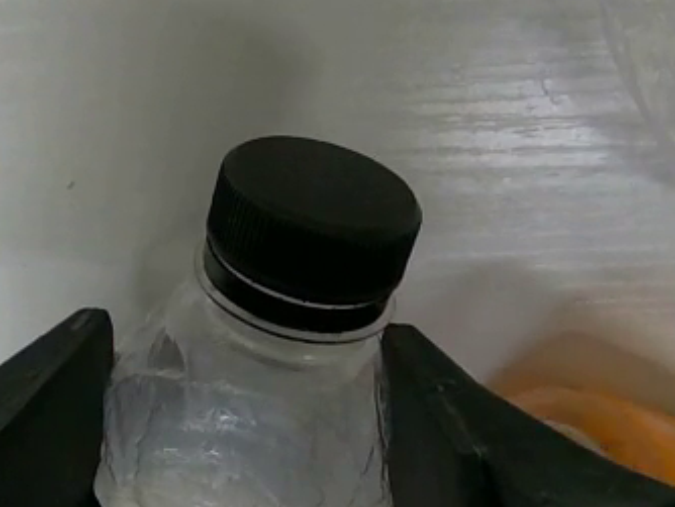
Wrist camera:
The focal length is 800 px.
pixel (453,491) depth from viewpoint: 9cm
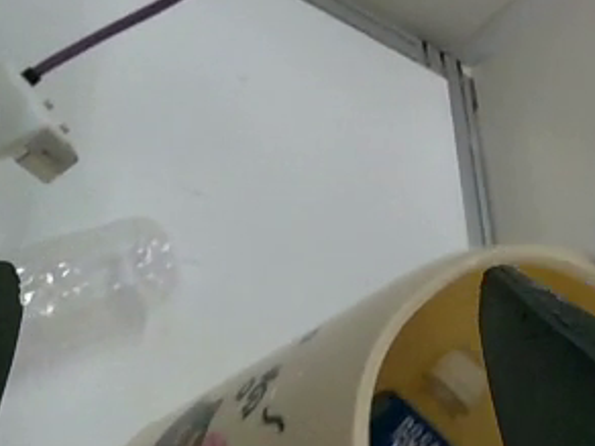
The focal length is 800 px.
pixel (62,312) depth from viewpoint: 54cm
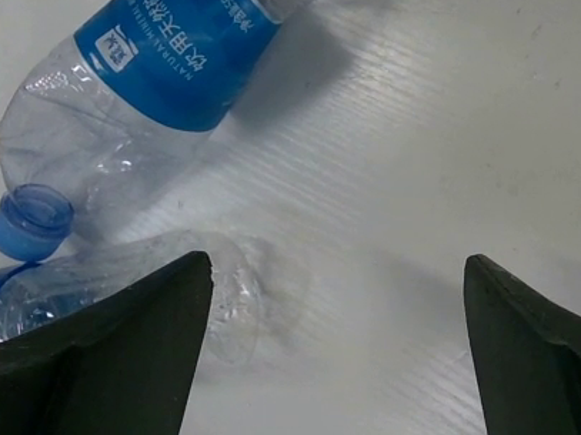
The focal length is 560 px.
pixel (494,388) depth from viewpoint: 11cm
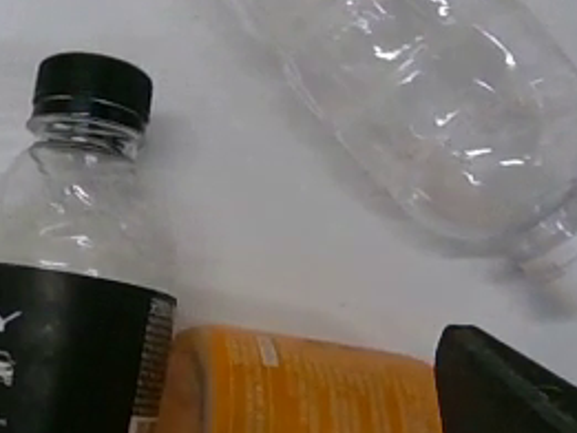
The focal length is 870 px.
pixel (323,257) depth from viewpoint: 28cm
